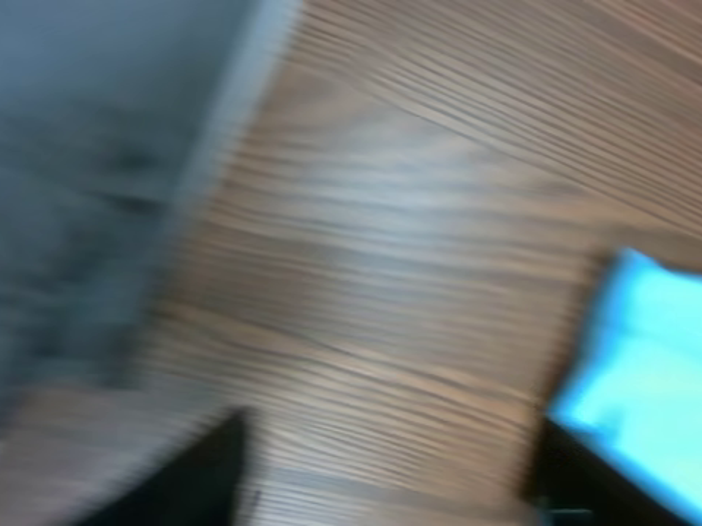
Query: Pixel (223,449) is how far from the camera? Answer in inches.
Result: 3.1 inches.
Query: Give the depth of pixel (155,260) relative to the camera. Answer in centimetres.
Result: 17.7 centimetres.
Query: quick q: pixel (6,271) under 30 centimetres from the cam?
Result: Yep.
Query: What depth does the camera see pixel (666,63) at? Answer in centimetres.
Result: 25.0 centimetres.
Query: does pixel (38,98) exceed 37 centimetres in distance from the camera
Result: Nope.
